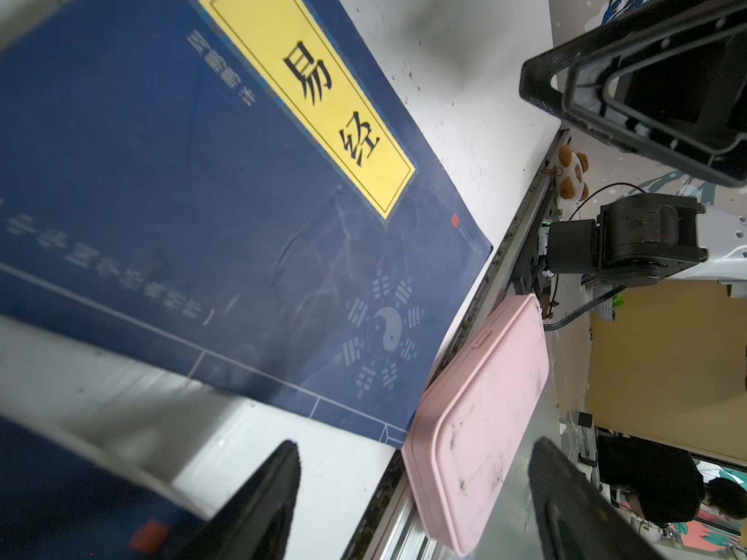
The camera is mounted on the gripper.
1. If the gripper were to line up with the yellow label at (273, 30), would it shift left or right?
Left.
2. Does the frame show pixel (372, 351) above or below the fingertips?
Above.
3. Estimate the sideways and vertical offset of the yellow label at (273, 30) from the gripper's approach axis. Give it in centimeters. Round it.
Left by 4 cm / up by 11 cm.
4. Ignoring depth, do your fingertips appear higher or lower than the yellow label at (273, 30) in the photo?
Lower.
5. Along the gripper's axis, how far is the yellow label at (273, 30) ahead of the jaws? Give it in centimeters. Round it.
~7 cm.
